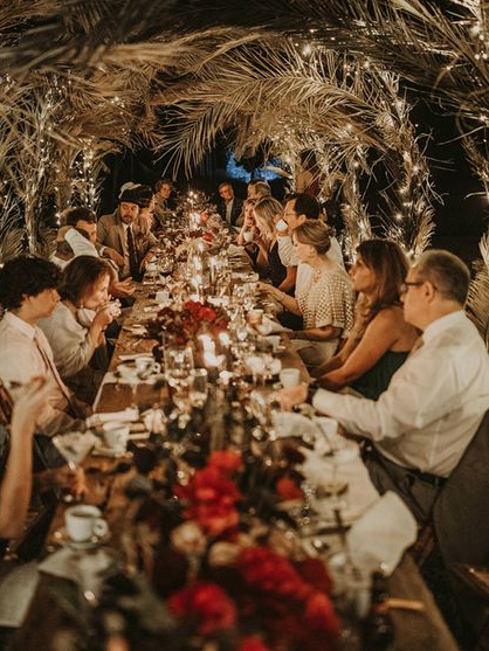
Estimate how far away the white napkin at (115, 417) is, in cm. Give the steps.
Edge pixels: (86, 419), (139, 415)
Actual size ≈ 21.4 cm
Apparent size = √((139 - 86)² + (419 - 415)²) = 53 px
Focal length ≈ 820 px
Depth = focal length · actual size / apparent size = 820 · 21.4 / 53 = 331.1 cm
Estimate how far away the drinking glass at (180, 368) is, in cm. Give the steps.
Edge pixels: (176, 348), (176, 389)
Actual size ≈ 19.1 cm
Apparent size = 389 - 348 = 41 px
Depth = focal length · actual size / apparent size = 820 · 19.1 / 41 = 382.0 cm
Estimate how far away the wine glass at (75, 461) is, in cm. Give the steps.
Edge pixels: (57, 436), (80, 499)
Actual size ≈ 23.5 cm
Apparent size = √((80 - 57)² + (499 - 436)²) = 67 px
Depth = focal length · actual size / apparent size = 820 · 23.5 / 67 = 287.6 cm
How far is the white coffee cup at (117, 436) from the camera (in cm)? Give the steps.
Edge pixels: (116, 421), (116, 455)
Actual size ≈ 12.5 cm
Apparent size = 455 - 421 = 34 px
Depth = focal length · actual size / apparent size = 820 · 12.5 / 34 = 301.5 cm
